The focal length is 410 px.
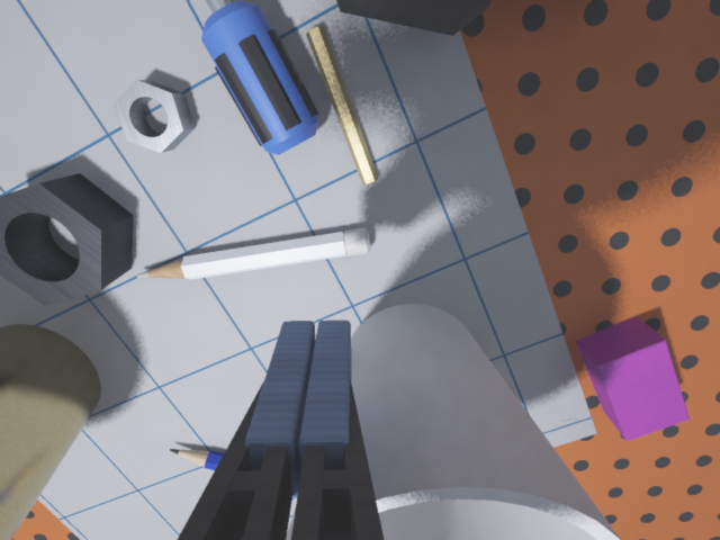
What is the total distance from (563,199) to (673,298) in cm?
6.4

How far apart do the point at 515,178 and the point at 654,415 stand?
0.355 ft

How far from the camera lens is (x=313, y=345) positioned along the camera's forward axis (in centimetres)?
9.5

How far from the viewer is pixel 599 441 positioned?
19.1 cm

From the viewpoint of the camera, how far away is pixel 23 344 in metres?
0.160

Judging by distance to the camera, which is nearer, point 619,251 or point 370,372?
point 370,372

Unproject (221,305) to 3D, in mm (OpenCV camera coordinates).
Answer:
(-56, 14, 168)

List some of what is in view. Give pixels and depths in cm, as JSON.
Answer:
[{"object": "screwdriver", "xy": [259, 75], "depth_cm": 11.7}, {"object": "nut", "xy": [138, 122], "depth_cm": 13.7}, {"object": "pencil", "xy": [266, 255], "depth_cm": 15.0}, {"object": "block", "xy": [633, 378], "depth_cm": 15.6}, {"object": "cup", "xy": [456, 440], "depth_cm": 8.6}]

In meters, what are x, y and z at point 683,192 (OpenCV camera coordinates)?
(0.115, -0.027, 0.148)

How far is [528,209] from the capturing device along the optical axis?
0.151 m

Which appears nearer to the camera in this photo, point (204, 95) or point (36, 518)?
point (204, 95)

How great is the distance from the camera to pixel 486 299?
0.541ft

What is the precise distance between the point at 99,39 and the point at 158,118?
2.8cm

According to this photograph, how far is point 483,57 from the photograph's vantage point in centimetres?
13.3

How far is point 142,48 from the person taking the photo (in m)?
0.134

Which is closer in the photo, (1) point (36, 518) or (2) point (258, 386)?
(2) point (258, 386)

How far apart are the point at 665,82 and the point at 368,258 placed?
11.4cm

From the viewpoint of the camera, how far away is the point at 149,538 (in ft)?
0.728
